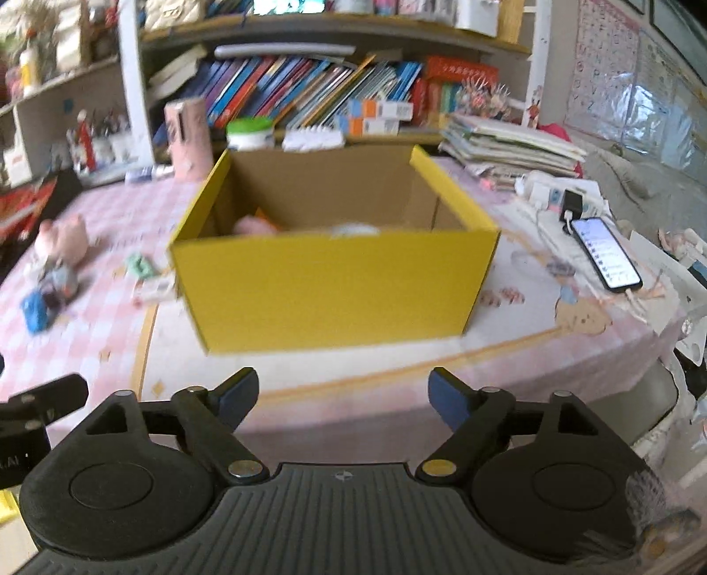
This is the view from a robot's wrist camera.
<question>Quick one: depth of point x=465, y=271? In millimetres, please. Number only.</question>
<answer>251</answer>
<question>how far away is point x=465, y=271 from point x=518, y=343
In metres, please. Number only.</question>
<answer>0.12</answer>
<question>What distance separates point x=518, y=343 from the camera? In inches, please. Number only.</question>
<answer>12</answer>
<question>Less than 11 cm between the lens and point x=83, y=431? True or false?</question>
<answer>true</answer>
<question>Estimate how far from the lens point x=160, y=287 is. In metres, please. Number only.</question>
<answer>0.33</answer>
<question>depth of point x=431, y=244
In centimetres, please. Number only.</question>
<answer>23</answer>
